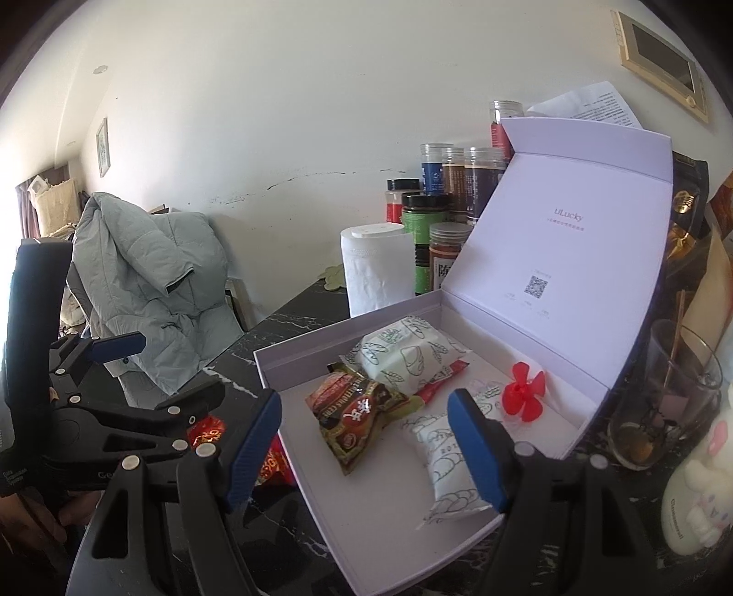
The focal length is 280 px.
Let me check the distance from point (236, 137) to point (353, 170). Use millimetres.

390

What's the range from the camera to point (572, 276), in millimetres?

205

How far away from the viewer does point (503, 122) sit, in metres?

0.263

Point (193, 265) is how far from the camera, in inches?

27.1

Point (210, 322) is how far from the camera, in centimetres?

78.9

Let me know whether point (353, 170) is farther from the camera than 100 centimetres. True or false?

false

